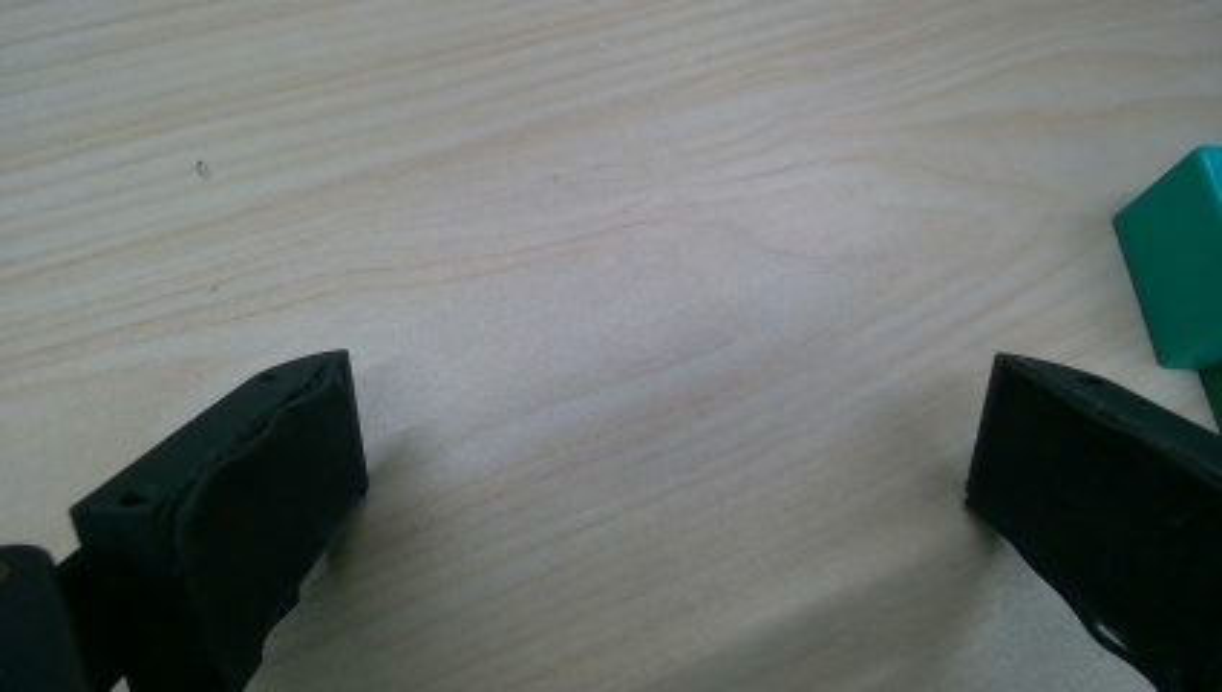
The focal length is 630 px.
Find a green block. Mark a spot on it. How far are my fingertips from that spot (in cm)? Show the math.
Where the fingertips would meet: at (663, 388), depth ≈ 11.4 cm
Green block: at (1168, 226), depth ≈ 10.5 cm
Ahead = object depth - fingertip depth = 10.5 - 11.4 = -0.9 cm
Right of the fingertips ≈ 8.5 cm
Down from the fingertips ≈ -2.8 cm
Distance = sqrt(ahead^2 + right^2 + down^2) = sqrt((-0.9)^2 + 8.5^2 + (-2.8)^2) = 9.0 cm
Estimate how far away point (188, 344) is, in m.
0.108
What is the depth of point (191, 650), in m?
0.055
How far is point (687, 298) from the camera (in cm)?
11.1
